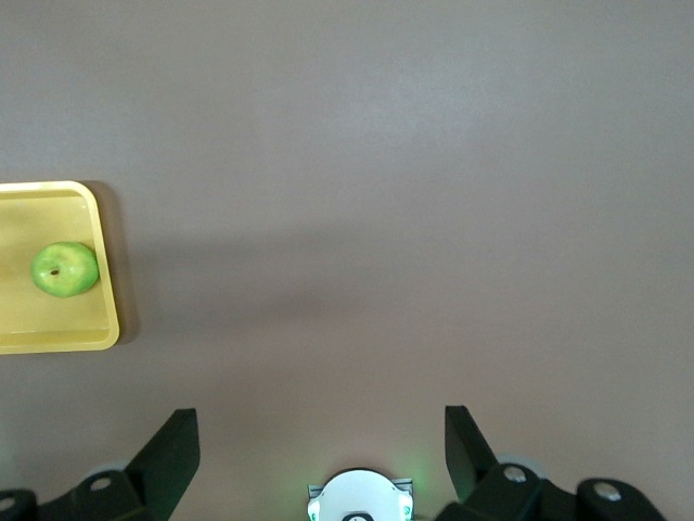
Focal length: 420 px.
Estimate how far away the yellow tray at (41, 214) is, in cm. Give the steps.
Real size ~ 26.7 cm
Edges: (53, 181), (60, 350)
Size in pixels = sqrt((60 - 53)**2 + (350 - 181)**2) = 169 px
Depth = focal length * real size / size in pixels = 420 * 26.7 / 169 = 66.4 cm
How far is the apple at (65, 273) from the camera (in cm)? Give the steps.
Real size ~ 7.9 cm
Edges: (65, 242), (65, 296)
Size in pixels = 296 - 242 = 54 px
Depth = focal length * real size / size in pixels = 420 * 7.9 / 54 = 61.4 cm
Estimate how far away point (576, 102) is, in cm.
58.7
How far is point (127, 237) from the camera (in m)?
0.644
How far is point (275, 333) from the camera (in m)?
0.679
